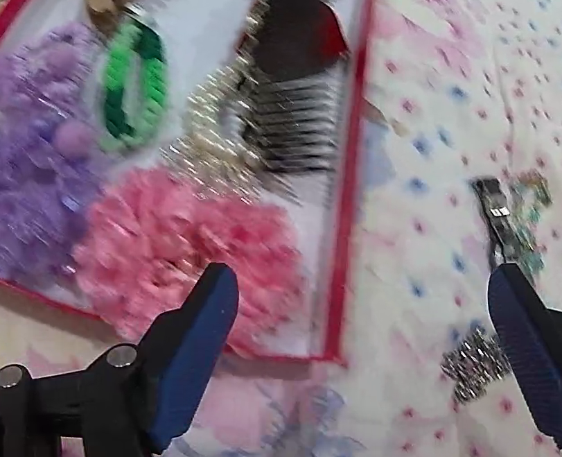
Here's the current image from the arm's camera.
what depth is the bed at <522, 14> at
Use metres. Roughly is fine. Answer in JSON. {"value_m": 0.35}
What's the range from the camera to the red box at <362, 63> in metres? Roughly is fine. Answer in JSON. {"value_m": 0.23}
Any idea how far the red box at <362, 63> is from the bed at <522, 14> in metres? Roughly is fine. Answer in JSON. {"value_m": 0.26}
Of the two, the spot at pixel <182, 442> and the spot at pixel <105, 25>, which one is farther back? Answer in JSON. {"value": "spot at pixel <105, 25>"}
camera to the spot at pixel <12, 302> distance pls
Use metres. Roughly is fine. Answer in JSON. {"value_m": 0.17}
